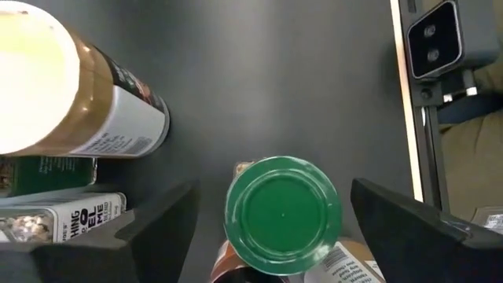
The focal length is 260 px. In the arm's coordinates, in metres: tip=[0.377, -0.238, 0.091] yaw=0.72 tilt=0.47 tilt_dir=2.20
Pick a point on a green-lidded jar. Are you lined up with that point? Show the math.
Green-lidded jar: at (283, 214)
Where the gripper would land: (277, 188)
Gap right in the image ≈ 0.000 m
Gap up in the image ≈ -0.008 m
Image right, in the arm's axes = (cos(yaw), sin(yaw)) = (cos(0.72), sin(0.72)) = (0.752, 0.659)
Image up, in the arm's axes = (-sin(yaw), cos(yaw)) = (-0.659, 0.752)
Move = gap right × image right + gap up × image up = 0.000 × (0.752, 0.659) + (-0.008) × (-0.659, 0.752) = (0.005, -0.006) m
Goal = tip + move = (0.377, -0.238) + (0.005, -0.006) = (0.382, -0.244) m
Distance to move = √(0.005² + (-0.006)²) = 0.008 m
Lined up (within 0.02 m)? 0.008 < 0.02, so yes
